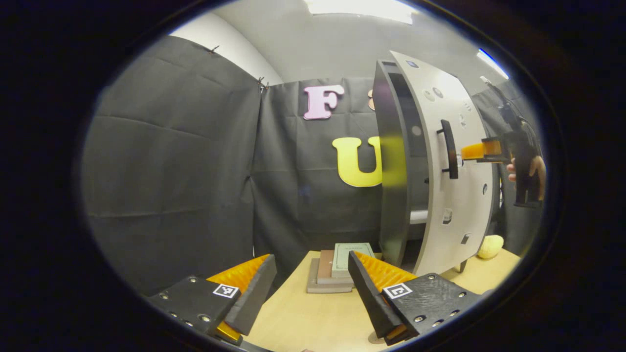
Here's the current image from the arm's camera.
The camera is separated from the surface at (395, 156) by 48.1 cm.
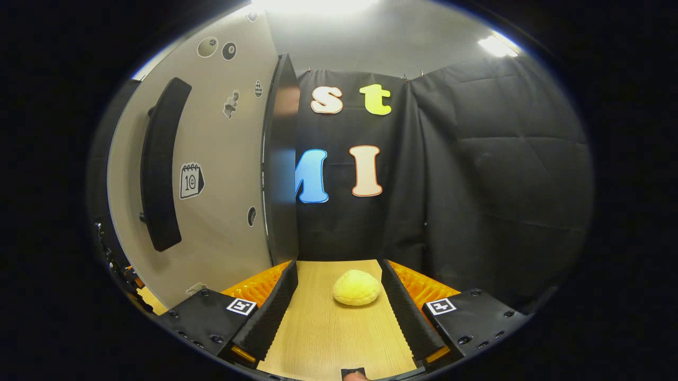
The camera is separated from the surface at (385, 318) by 34.0 cm.
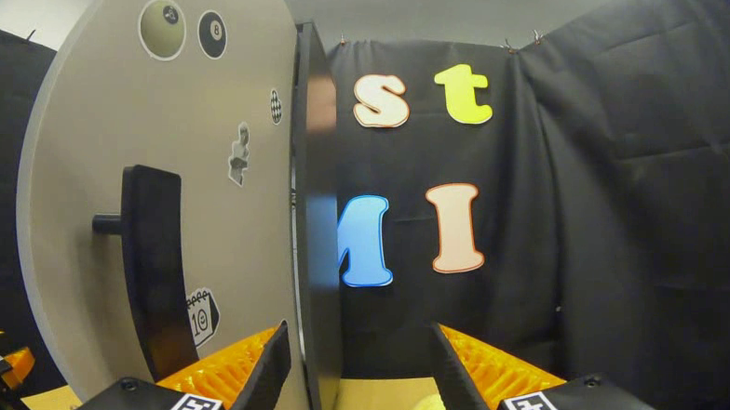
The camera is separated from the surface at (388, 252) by 84.3 cm.
